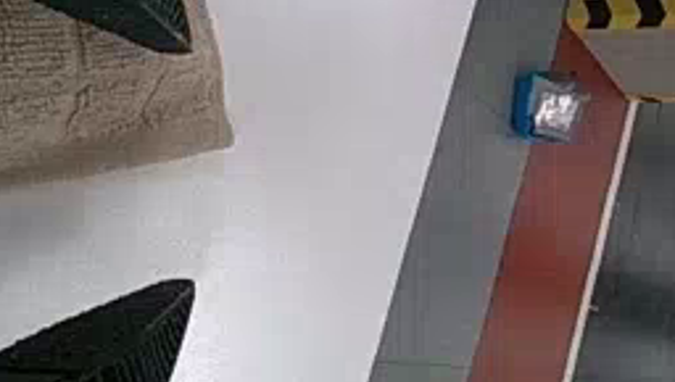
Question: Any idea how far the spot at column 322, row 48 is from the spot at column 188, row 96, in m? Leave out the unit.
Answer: 0.075

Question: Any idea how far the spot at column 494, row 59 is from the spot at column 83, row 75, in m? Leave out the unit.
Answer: 1.751

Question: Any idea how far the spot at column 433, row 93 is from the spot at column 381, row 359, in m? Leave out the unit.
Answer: 1.408

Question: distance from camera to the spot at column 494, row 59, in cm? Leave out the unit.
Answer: 178.7

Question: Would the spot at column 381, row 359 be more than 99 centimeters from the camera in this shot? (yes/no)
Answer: yes

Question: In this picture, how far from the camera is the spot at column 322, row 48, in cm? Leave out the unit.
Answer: 26.5

